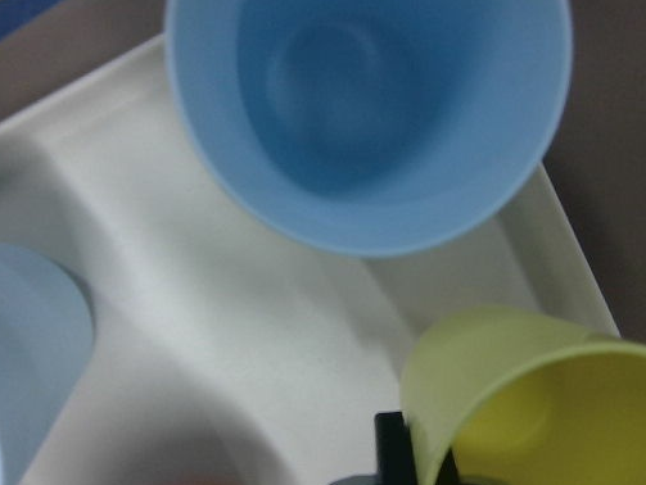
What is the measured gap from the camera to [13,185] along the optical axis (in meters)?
0.20

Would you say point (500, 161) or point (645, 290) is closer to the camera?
point (500, 161)

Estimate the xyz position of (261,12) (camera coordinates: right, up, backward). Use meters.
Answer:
(-0.016, 0.060, -0.155)

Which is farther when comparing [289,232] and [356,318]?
[356,318]

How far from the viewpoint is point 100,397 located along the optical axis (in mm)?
213

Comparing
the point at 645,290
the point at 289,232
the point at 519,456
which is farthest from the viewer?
the point at 645,290

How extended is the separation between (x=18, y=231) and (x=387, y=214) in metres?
0.13

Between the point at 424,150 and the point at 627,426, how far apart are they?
9.4 cm

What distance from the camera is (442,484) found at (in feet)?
0.40

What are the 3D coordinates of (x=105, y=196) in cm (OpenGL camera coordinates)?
(-7.1, 1.5, -19.9)

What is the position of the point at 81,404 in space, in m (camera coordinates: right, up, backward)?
(-0.084, -0.056, -0.213)

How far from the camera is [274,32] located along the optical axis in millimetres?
173

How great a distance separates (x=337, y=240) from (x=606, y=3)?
0.14 m

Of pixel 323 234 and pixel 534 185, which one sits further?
pixel 534 185

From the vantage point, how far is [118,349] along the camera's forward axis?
209mm

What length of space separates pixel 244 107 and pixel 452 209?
6.3 centimetres

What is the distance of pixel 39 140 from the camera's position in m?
0.19

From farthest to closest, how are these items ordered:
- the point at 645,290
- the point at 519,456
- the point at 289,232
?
the point at 645,290
the point at 519,456
the point at 289,232

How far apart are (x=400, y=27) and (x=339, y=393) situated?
0.12 metres

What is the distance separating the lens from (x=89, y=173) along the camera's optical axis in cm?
19.8

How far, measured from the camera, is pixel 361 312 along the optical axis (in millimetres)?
208

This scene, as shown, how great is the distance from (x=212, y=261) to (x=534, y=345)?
112 millimetres

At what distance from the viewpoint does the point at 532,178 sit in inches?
7.78
